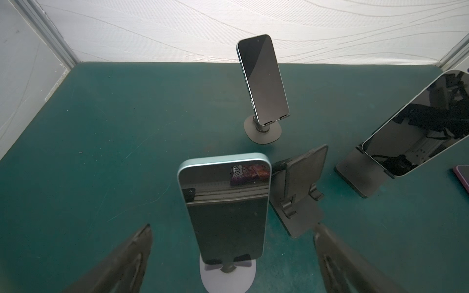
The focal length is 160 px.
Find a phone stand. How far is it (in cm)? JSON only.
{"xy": [238, 278], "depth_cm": 23.2}
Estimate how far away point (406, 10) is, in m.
0.43
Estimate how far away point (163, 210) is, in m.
0.28
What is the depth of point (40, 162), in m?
0.33
